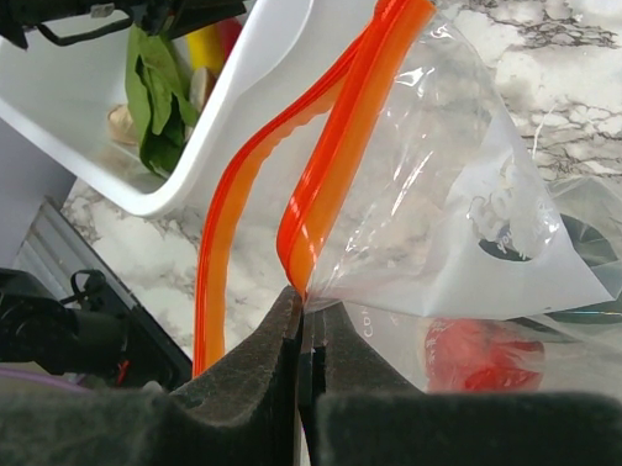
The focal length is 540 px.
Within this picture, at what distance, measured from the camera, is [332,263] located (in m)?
0.124

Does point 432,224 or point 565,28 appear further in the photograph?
point 565,28

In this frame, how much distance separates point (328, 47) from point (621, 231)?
0.228m

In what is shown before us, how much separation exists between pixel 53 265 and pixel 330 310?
668 mm

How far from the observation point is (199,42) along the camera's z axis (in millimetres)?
504

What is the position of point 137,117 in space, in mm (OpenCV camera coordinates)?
(-175, -116, 547)

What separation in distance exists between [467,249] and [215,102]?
23.7 centimetres

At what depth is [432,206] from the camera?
13.1cm

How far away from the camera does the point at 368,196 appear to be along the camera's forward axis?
12.6 centimetres

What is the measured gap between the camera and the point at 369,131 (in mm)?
126

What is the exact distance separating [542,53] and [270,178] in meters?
0.217

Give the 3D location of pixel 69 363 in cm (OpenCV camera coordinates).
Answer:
(-22.2, 12.0, 50.2)

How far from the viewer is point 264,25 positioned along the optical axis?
1.091 ft

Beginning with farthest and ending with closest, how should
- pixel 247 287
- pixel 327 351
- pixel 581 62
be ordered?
pixel 247 287 → pixel 581 62 → pixel 327 351

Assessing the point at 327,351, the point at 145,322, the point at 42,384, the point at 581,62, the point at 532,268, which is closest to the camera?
the point at 327,351

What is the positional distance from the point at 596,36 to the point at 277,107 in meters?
0.220

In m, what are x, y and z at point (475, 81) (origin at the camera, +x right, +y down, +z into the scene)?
(0.041, -0.037, 0.131)

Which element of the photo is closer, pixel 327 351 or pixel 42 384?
pixel 327 351

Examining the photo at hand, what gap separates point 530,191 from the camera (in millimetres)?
138

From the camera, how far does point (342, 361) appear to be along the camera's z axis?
0.090m

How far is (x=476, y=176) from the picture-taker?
0.435ft

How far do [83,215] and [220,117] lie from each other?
1.396ft

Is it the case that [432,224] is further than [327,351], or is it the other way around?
[432,224]
